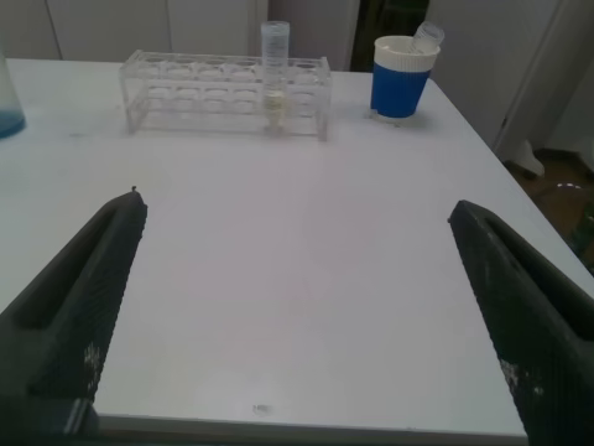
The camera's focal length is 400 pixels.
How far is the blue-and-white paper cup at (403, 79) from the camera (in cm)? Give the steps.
Actual size ~ 10.0 cm
Edge pixels: (401, 118), (407, 36)
Size in pixels = sqrt((407 - 401)**2 + (118 - 36)**2) = 82 px
Distance = focal length * actual size / size in pixels = 400 * 10.0 / 82 = 48.8 cm
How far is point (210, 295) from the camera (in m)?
0.294
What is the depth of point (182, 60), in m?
0.502
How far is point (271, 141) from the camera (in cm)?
47.4
